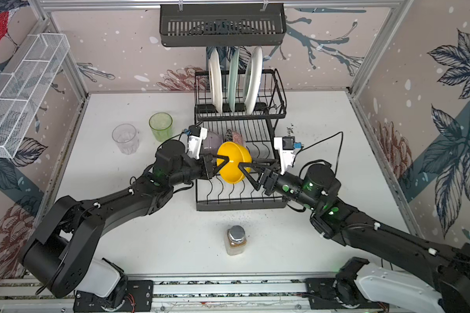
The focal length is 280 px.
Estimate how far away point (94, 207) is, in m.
0.500
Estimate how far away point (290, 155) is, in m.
0.691
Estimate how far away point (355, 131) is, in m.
1.100
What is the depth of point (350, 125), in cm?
111.8
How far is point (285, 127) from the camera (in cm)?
111.4
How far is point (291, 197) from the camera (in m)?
0.679
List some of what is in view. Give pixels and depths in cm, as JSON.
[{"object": "clear glass tumbler", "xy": [125, 135], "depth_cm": 104.9}, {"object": "pale green plate", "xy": [233, 71], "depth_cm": 77.7}, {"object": "aluminium base rail", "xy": [255, 294], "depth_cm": 76.1}, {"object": "white plate blue rim", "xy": [253, 83], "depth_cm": 77.0}, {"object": "white plate", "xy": [213, 64], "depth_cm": 78.7}, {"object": "white wire mesh shelf", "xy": [33, 70], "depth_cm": 86.9}]
